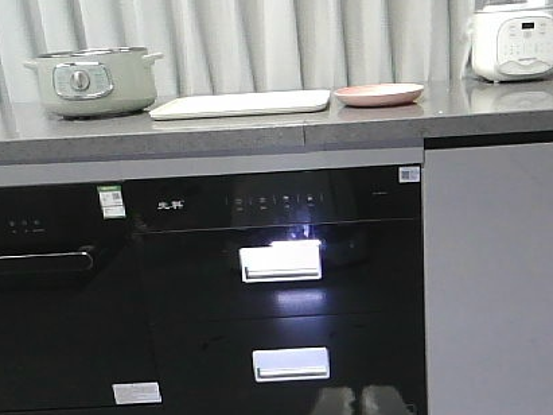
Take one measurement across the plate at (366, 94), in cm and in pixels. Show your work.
Physical span ≈ 18.2 cm
Opposite edges: (335, 94), (420, 94)
Span in the image = 420 − 335 = 85 px
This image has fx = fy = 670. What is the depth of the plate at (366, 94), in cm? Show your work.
Distance from the camera = focal length × physical span / span in the image = 670 × 18.2 / 85 = 143.5 cm
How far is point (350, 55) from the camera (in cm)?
184.7
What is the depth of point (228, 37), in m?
1.817
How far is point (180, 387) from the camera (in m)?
1.497
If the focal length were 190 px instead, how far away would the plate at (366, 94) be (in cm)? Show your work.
Distance from the camera = focal length × physical span / span in the image = 190 × 18.2 / 85 = 40.7 cm
